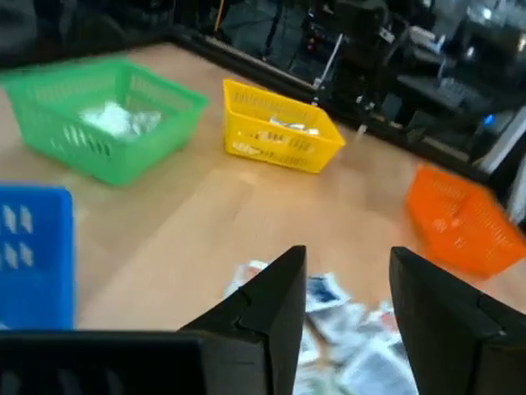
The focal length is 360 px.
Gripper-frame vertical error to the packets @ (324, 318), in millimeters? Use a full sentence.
In the gripper's frame, the packets @ (324, 318) sits relative to its pointing line, up or down, at 122 mm down.

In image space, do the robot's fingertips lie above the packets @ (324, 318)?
Yes.

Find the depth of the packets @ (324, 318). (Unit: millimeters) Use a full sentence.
The range from the camera to the packets @ (324, 318) is 272 mm.

